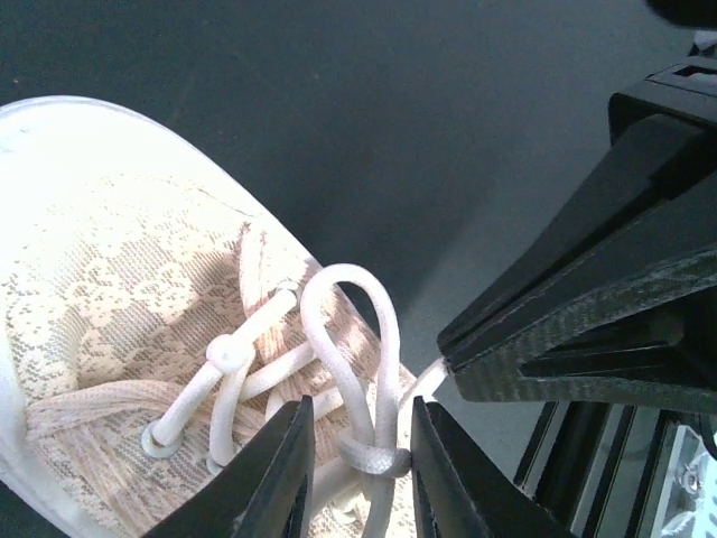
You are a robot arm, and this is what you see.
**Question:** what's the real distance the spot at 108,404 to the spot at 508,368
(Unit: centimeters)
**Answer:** Just about 9.2 centimeters.

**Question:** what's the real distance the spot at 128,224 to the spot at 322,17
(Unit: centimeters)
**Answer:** Just about 15.0 centimeters.

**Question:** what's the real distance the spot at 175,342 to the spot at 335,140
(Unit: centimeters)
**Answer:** Just about 11.6 centimeters.

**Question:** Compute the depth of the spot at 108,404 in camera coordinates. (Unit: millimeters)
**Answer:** That's 98 millimeters.

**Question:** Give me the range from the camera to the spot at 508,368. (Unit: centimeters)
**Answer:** Estimated at 10.4 centimeters.

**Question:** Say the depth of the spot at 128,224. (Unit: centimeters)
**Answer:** It's 11.1 centimeters away.

